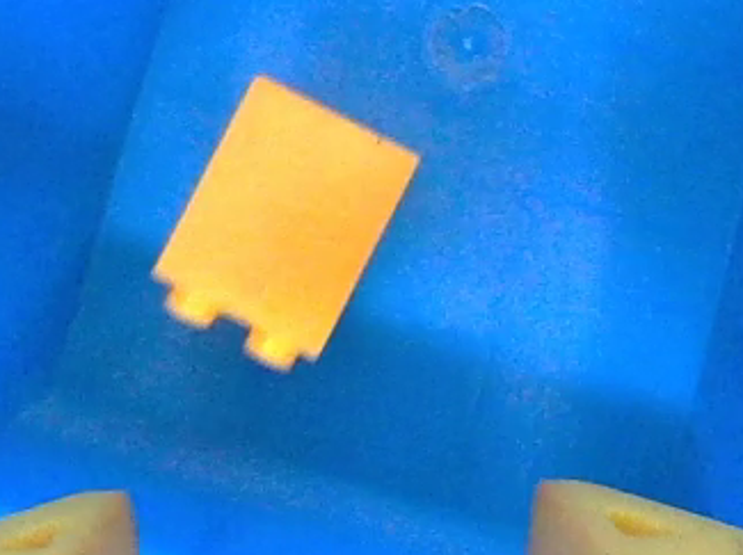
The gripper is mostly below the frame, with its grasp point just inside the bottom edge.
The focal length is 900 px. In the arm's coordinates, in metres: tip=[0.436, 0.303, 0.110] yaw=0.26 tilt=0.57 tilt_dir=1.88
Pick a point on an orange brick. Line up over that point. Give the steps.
Orange brick: pixel (284, 218)
Going straight down, the gripper lands at: (347, 422)
Gap right in the image ≈ -0.009 m
Gap up in the image ≈ 0.037 m
Image right, in the arm's axes = (cos(yaw), sin(yaw)) = (cos(0.26), sin(0.26)) = (0.966, 0.257)
Image up, in the arm's axes = (-sin(yaw), cos(yaw)) = (-0.257, 0.966)
Move = gap right × image right + gap up × image up = -0.009 × (0.966, 0.257) + 0.037 × (-0.257, 0.966) = (-0.018, 0.033) m
Goal = tip + move = (0.436, 0.303) + (-0.018, 0.033) = (0.418, 0.336) m
Distance to move = √((-0.018)² + 0.033²) = 0.038 m
Already lined up (within 0.02 m)? 0.038 ≥ 0.02, so no
